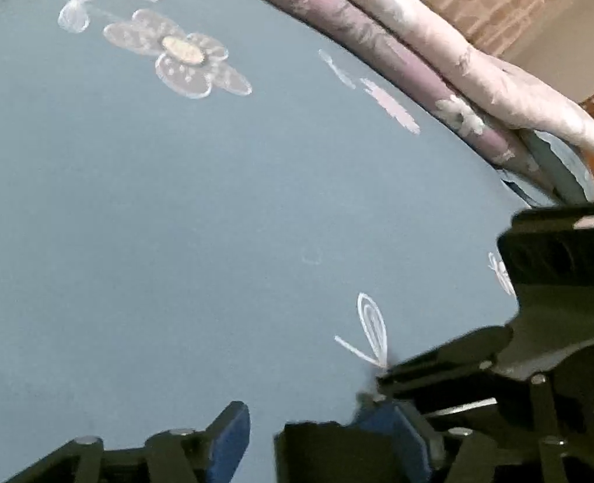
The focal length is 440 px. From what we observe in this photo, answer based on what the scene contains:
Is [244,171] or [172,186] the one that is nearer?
[172,186]

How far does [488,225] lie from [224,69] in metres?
0.502

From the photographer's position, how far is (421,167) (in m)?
0.653

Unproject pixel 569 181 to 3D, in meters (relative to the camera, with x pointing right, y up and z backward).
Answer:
(0.799, 0.207, -1.108)

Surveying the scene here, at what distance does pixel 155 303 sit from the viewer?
22.0cm

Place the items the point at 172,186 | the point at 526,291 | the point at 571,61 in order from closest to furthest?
the point at 526,291, the point at 172,186, the point at 571,61

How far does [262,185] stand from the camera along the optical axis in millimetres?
353

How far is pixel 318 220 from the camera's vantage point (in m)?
0.367

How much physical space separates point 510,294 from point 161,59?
0.532 meters

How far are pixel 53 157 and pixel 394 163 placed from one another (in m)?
0.452

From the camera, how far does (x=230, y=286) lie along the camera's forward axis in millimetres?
259

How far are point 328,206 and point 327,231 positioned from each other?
38 mm

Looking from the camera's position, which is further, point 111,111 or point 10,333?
point 111,111

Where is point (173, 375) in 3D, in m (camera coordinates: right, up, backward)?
(-0.061, -0.063, -0.199)

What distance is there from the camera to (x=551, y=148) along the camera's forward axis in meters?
1.034

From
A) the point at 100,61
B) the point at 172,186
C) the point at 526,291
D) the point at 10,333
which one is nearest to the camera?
the point at 10,333

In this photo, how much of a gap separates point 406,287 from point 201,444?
0.313m

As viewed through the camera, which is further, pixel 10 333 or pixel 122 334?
pixel 122 334

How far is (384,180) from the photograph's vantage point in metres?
0.521

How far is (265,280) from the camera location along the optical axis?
281 millimetres

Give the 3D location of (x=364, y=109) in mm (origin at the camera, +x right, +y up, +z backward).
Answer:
(104, 214, -674)

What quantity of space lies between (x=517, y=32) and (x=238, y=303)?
2.569 metres

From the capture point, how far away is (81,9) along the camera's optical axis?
0.378 meters
